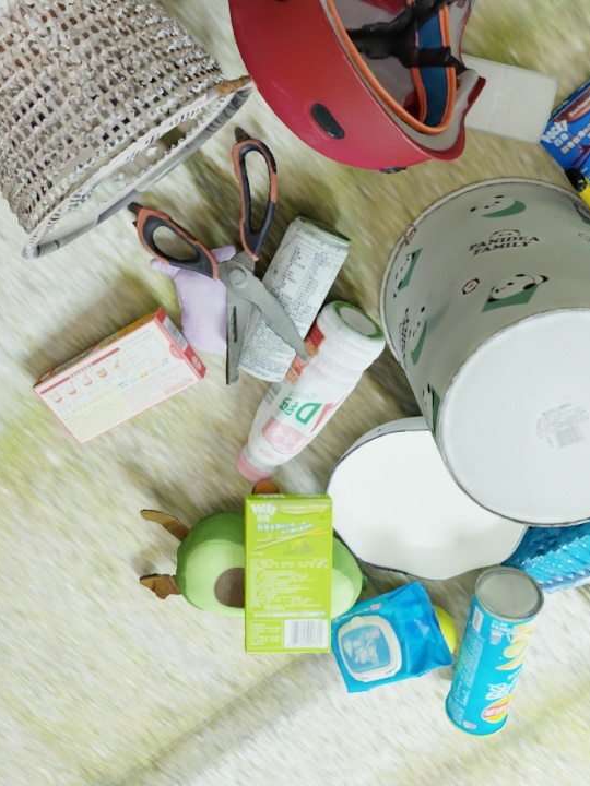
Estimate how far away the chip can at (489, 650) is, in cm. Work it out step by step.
Edge pixels: (516, 568), (472, 734)
True size parallel to the image plane ≈ 18.3 cm
Size in the image = sqrt((516 - 472)^2 + (734 - 568)^2) = 172 px
Focal length ≈ 1000 px
Depth = focal length * true size / size in the image = 1000 * 18.3 / 172 = 106.4 cm
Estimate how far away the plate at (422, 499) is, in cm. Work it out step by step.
Edge pixels: (369, 431), (496, 564)
True size parallel to the image plane ≈ 18.4 cm
Size in the image = sqrt((496 - 369)^2 + (564 - 431)^2) = 184 px
Depth = focal length * true size / size in the image = 1000 * 18.4 / 184 = 100.0 cm
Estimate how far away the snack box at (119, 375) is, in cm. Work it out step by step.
Edge pixels: (53, 414), (186, 340)
True size parallel to the image plane ≈ 14.6 cm
Size in the image = sqrt((186 - 53)^2 + (414 - 340)^2) = 152 px
Depth = focal length * true size / size in the image = 1000 * 14.6 / 152 = 96.1 cm
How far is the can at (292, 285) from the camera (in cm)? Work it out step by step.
Edge pixels: (325, 228), (251, 376)
True size parallel to the image plane ≈ 15.0 cm
Size in the image = sqrt((325 - 251)^2 + (376 - 228)^2) = 165 px
Depth = focal length * true size / size in the image = 1000 * 15.0 / 165 = 90.9 cm
